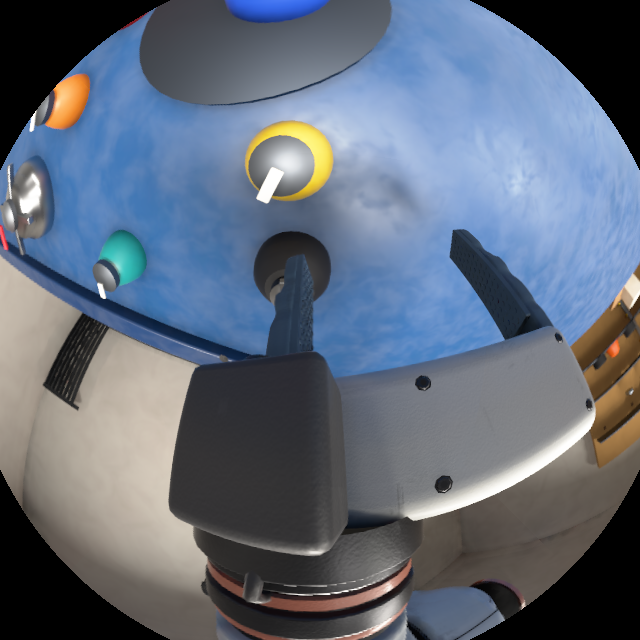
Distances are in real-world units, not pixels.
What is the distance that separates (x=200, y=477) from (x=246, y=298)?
230 millimetres

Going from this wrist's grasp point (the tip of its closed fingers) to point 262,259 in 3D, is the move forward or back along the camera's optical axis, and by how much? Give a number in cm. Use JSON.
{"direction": "forward", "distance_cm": 4.0}

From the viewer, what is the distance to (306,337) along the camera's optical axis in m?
0.10

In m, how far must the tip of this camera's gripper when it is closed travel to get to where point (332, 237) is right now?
0.07

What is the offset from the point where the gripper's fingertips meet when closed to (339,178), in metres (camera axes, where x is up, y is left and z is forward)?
(0.081, -0.022, 0.013)

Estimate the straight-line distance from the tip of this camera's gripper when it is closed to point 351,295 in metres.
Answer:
0.12

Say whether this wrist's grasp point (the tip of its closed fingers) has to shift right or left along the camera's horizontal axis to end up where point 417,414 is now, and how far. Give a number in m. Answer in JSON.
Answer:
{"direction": "right", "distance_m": 0.030}

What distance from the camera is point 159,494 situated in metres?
1.02

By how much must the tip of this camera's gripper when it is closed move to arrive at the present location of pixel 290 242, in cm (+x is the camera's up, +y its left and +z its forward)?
(3.1, 1.8, 3.6)

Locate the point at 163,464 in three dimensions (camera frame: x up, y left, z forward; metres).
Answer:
(-1.304, 1.412, 1.231)

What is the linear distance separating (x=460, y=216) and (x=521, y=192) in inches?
3.77

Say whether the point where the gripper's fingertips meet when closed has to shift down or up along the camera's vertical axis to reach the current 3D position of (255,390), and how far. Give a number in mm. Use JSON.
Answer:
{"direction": "down", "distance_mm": 46}

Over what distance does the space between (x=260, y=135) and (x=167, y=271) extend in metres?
0.18

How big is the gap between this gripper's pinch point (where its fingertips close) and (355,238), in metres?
0.08

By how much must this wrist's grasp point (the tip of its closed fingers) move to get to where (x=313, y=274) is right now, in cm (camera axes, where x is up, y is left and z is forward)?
(0.4, -0.1, 4.1)

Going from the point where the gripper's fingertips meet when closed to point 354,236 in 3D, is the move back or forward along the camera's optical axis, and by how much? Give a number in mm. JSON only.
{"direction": "forward", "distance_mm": 54}

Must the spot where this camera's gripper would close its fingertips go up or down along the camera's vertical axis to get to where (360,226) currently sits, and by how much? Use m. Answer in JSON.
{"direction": "up", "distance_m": 0.051}

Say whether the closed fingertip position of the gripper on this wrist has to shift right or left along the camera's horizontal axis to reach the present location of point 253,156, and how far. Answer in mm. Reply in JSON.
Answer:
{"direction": "left", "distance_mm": 32}

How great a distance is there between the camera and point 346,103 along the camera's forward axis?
0.10 meters

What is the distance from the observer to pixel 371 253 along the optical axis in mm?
200
